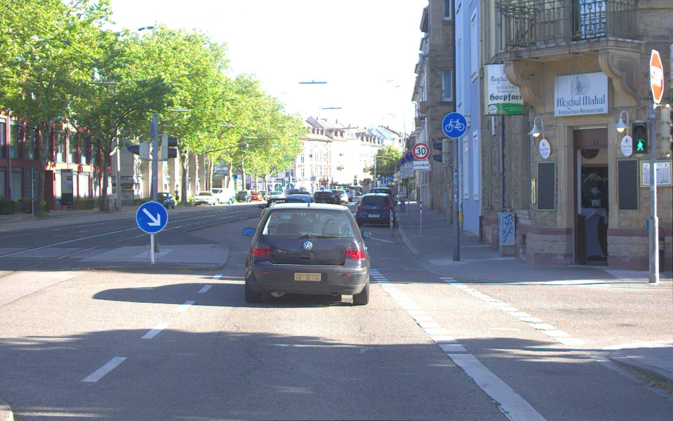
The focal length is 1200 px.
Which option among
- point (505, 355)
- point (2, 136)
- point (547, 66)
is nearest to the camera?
point (505, 355)

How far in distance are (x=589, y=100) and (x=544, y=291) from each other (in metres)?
5.38

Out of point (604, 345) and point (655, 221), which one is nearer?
point (604, 345)

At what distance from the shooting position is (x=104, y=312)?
14.9 m

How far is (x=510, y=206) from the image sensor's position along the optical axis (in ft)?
104

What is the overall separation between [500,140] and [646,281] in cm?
1395

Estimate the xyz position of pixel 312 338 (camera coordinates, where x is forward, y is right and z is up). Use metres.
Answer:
(12.88, -0.23, -1.40)

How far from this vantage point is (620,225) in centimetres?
2325

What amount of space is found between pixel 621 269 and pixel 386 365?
1323 cm

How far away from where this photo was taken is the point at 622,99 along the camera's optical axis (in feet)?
75.7

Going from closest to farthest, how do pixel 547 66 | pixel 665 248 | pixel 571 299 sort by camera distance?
1. pixel 571 299
2. pixel 665 248
3. pixel 547 66

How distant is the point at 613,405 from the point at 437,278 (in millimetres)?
13559

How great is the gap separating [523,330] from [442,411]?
5.60 metres

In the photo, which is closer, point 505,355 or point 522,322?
point 505,355

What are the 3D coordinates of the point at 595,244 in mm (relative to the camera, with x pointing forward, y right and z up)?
(24427, 5318, -778)

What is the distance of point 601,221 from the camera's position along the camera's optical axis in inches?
1054

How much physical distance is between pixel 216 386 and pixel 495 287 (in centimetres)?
1187

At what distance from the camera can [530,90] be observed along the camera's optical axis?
24.6 meters

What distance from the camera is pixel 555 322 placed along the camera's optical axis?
48.3ft

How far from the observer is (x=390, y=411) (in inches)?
335

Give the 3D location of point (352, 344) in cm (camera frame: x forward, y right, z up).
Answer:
(1246, 19, -142)

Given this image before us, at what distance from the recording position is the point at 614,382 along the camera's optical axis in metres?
10.1

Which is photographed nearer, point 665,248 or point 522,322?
point 522,322
